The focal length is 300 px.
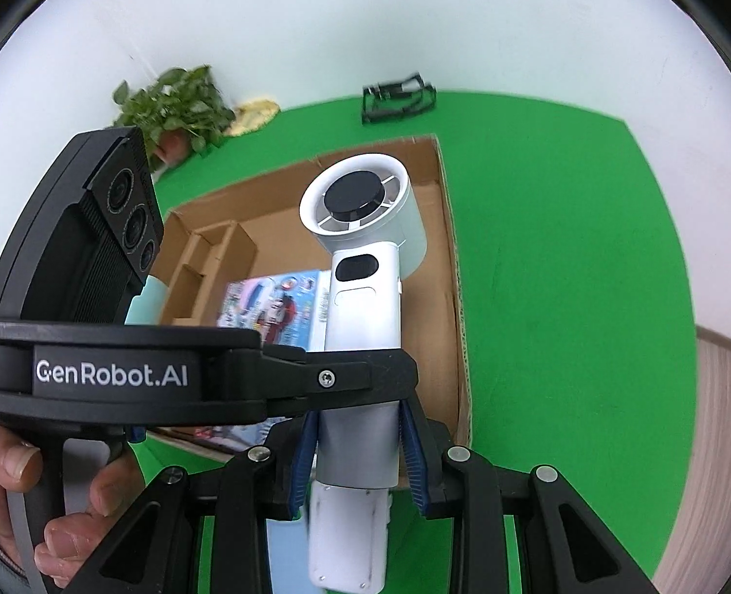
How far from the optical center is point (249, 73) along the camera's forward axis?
2.073 feet

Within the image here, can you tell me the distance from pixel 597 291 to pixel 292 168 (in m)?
0.401

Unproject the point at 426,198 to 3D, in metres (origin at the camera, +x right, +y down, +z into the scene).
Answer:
(0.076, -0.124, 0.356)

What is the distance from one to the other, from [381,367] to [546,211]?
1.087 feet

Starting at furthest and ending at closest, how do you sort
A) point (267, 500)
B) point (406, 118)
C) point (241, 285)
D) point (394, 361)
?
1. point (406, 118)
2. point (241, 285)
3. point (394, 361)
4. point (267, 500)

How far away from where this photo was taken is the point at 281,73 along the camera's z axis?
62.2cm

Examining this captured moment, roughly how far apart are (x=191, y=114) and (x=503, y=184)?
877mm

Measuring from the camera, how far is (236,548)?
3.9 centimetres

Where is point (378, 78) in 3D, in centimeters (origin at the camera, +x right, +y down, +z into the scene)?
(3.6, -53.0, 57.9)

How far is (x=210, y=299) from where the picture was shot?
0.328 meters

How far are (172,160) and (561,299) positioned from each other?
1127 mm

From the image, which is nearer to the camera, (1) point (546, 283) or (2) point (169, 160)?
(1) point (546, 283)

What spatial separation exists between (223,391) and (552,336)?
27.4cm

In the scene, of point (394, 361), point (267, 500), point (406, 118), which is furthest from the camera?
point (406, 118)

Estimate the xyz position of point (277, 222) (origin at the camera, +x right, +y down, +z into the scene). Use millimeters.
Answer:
(-131, -114, 428)

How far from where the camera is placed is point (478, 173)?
37.0 centimetres

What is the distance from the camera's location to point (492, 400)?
0.229m

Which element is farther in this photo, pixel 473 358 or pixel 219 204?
pixel 219 204

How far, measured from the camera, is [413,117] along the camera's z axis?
0.493 m

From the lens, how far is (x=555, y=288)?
0.852 feet

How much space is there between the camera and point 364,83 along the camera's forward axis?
23.79 inches

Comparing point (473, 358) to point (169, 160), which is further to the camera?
point (169, 160)

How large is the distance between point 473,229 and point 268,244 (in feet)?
0.901
